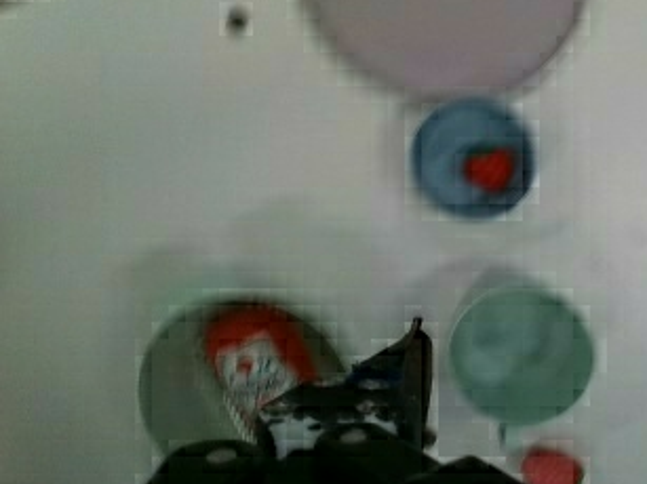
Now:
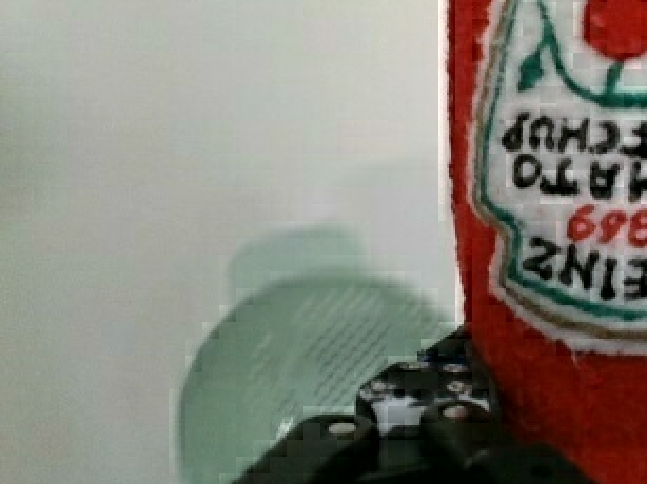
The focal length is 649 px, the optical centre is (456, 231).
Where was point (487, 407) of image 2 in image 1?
on the gripper
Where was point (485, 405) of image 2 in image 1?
on the gripper
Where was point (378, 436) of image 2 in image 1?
on the gripper
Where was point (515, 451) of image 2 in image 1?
on the gripper
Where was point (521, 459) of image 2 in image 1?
on the gripper
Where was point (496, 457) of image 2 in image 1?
on the gripper
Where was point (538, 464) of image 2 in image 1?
on the gripper
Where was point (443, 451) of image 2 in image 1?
on the gripper
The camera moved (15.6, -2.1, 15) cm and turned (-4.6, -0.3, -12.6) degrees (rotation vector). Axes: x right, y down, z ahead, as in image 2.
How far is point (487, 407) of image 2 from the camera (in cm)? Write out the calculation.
In image 1: it moves with the camera, so can't triangulate
Depth by eye ≈ 11.5 cm
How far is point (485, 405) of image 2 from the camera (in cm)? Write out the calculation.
In image 1: it moves with the camera, so can't triangulate
Depth by eye ≈ 11.6 cm
